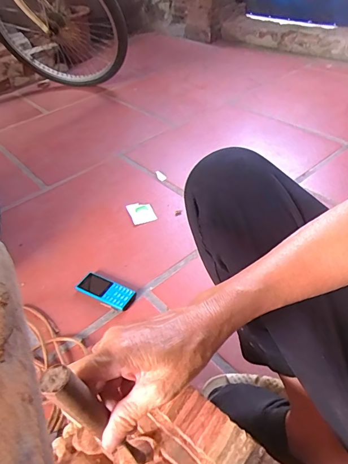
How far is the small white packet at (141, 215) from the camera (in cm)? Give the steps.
Edge pixels: (129, 215), (153, 209)
Physical span parallel to the image plane ~ 6.4 cm
Apparent span = sqrt((153 - 129)**2 + (215 - 209)**2) = 25 px
Focal length ~ 360 px
Distance = focal length * physical span / apparent span = 360 * 6.4 / 25 = 92.2 cm
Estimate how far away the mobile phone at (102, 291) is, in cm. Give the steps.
Edge pixels: (81, 280), (131, 303)
Physical span parallel to the image plane ~ 11.6 cm
Apparent span = sqrt((131 - 81)**2 + (303 - 280)**2) = 55 px
Distance = focal length * physical span / apparent span = 360 * 11.6 / 55 = 75.9 cm
